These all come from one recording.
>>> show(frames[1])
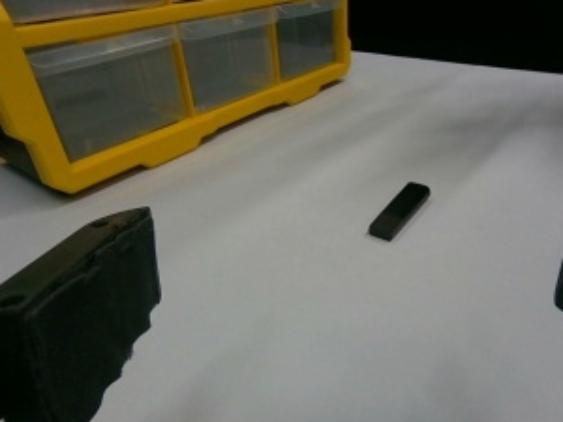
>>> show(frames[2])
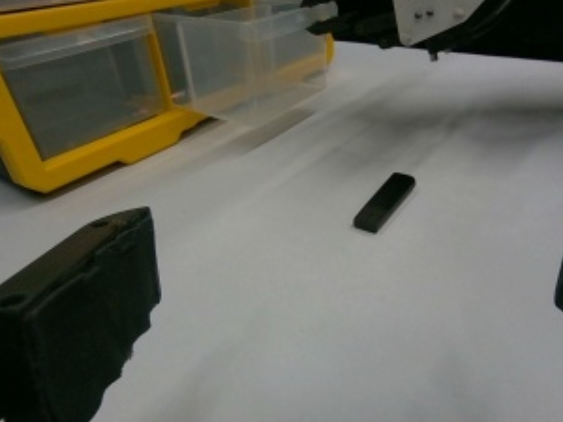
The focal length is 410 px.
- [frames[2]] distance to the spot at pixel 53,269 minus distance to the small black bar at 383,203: -19 centimeters
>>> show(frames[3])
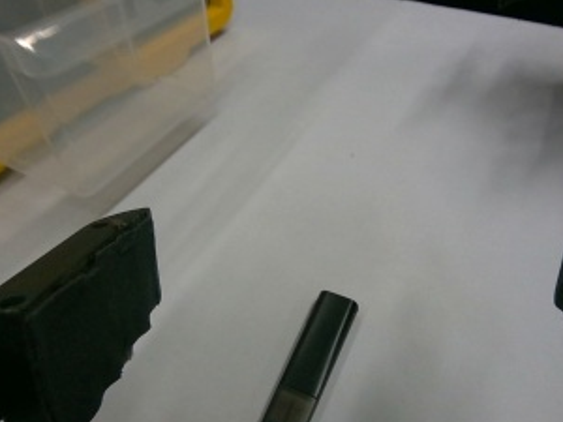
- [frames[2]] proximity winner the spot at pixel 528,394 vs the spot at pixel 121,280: the spot at pixel 121,280
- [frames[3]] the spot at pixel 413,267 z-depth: 20 centimeters
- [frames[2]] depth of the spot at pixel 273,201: 28 centimeters
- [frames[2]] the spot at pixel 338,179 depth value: 30 centimeters
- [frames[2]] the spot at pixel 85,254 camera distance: 7 centimeters
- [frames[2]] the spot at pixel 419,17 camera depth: 23 centimeters
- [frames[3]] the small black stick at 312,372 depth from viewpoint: 16 centimeters
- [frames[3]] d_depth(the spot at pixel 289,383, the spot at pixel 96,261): 8 centimeters
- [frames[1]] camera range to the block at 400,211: 26 centimeters
